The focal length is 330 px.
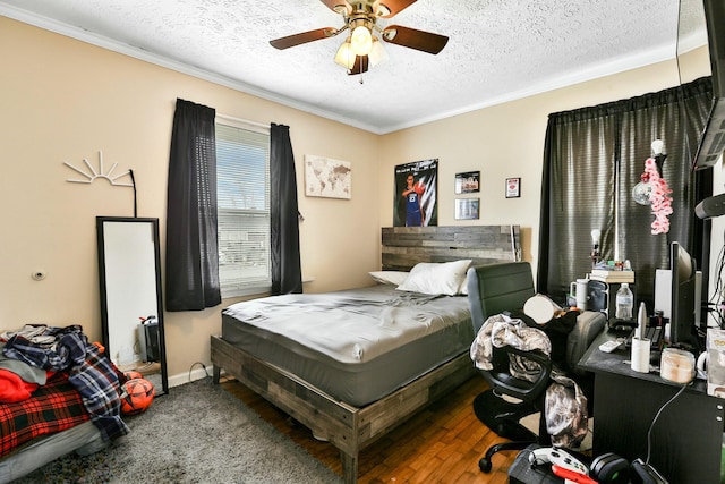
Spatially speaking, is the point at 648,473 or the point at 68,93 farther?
the point at 68,93

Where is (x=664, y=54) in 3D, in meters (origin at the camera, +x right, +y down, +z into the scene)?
(2.24, -1.39, 2.42)

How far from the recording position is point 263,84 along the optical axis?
3.03 metres

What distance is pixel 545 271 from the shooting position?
2979 millimetres

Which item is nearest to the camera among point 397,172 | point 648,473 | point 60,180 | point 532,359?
point 648,473

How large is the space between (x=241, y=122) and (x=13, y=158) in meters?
1.58

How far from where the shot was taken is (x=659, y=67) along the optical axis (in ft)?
8.08

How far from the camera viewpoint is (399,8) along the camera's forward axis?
1.63m

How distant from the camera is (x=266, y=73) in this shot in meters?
2.80

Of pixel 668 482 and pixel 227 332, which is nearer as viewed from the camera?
pixel 668 482

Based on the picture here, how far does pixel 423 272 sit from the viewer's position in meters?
3.40

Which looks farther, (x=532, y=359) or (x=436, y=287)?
(x=436, y=287)

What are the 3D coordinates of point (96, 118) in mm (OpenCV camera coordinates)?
(-1880, -874, 2303)

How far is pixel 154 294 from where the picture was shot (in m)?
2.53

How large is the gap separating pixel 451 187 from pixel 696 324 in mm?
2421

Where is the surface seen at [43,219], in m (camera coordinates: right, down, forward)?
(-2.08, -0.15, 2.12)

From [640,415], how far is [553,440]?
1.38 ft

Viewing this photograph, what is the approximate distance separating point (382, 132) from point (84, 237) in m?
3.39

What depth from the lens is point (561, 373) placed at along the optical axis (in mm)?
1867

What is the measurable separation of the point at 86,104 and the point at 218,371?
218 centimetres

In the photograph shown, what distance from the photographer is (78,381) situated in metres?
1.87

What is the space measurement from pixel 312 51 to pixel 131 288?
2.23 metres

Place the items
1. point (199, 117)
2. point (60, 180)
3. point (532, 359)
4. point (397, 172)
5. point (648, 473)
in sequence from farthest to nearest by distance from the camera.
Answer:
point (397, 172) → point (199, 117) → point (60, 180) → point (532, 359) → point (648, 473)
